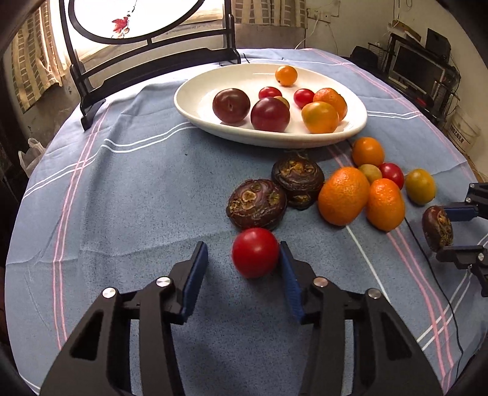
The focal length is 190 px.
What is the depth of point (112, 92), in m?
0.28
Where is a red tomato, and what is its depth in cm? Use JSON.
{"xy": [254, 256], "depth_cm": 9.9}
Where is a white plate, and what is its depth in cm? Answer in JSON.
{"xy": [198, 100], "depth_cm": 23.1}
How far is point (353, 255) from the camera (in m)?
0.12
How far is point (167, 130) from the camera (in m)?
0.21
